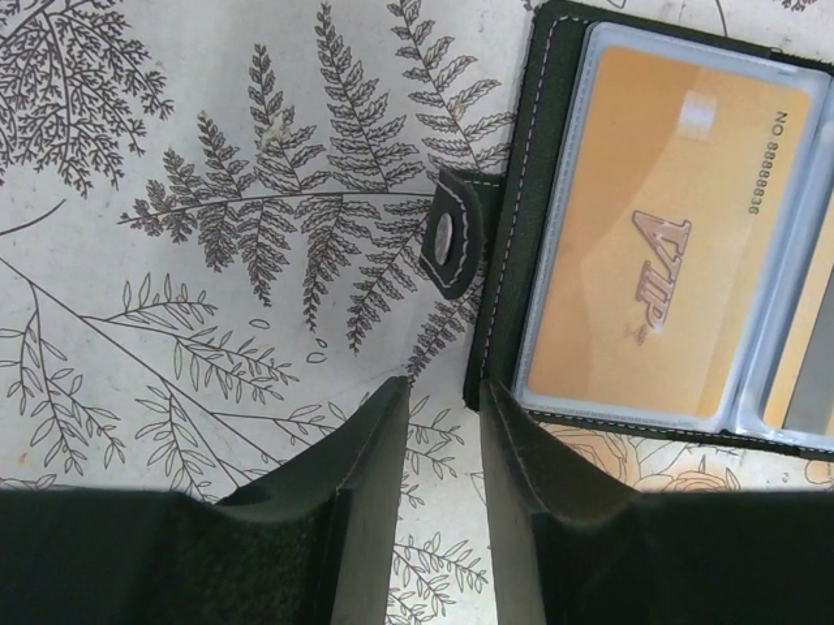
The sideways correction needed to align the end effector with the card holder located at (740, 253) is 0.075 m right.
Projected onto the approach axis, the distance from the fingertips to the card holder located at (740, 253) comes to 0.022 m.
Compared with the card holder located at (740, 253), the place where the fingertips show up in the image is lower.
